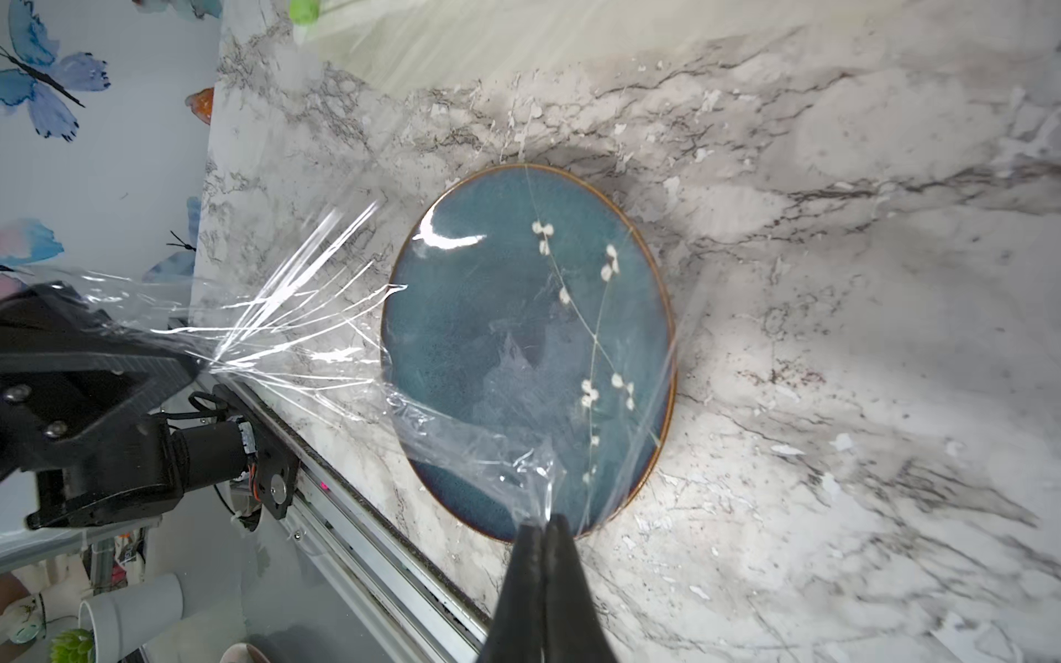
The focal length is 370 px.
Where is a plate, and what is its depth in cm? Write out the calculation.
Pixel: (525, 266)
Endpoints: (415, 225), (668, 426)
Size in the image = sqrt((668 - 415)^2 + (426 - 225)^2) = 323 px
Real size ≈ 19.9 cm
Depth = focal length * real size / size in the image = 370 * 19.9 / 323 = 22.8 cm
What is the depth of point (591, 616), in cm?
6.5
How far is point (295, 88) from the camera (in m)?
0.397
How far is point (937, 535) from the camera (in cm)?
15.2
